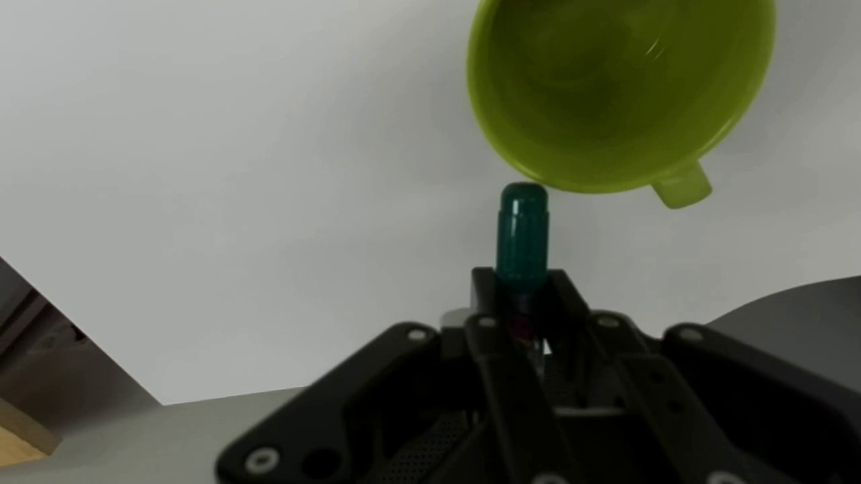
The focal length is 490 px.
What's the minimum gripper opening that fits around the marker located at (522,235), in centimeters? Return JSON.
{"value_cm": 1.6}
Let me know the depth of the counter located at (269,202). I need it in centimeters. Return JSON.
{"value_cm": 32.4}
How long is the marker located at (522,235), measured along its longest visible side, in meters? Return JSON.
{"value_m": 0.036}
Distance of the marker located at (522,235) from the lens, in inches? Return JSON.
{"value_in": 6.1}
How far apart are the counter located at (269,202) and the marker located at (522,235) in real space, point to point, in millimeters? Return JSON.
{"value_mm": 217}
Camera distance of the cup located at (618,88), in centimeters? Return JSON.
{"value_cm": 22.4}
